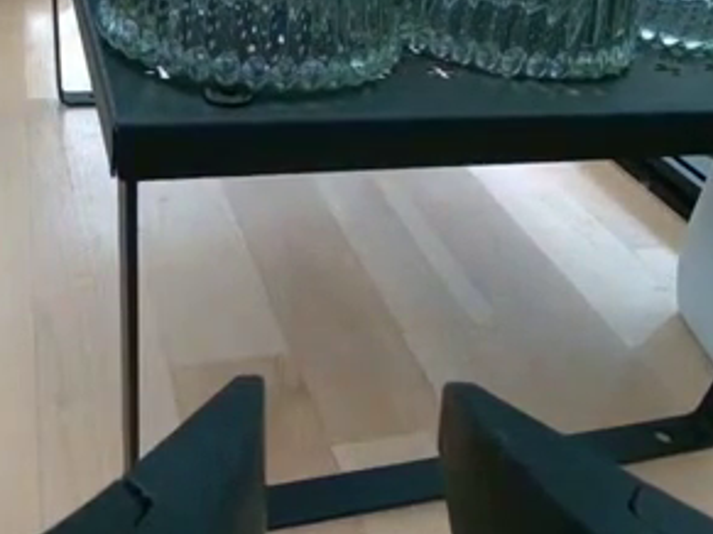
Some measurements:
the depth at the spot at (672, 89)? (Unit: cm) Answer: It's roughly 19.7 centimeters from the lens.
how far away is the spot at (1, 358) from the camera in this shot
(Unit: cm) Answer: It's 27.5 centimeters away.
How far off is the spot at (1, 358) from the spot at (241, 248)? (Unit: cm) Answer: It comes to 11.8 centimeters.
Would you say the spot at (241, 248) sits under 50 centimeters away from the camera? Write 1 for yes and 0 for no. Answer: 1
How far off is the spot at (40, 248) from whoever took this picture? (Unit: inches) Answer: Roughly 13.1 inches.
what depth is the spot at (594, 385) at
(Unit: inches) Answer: Around 12.4 inches.
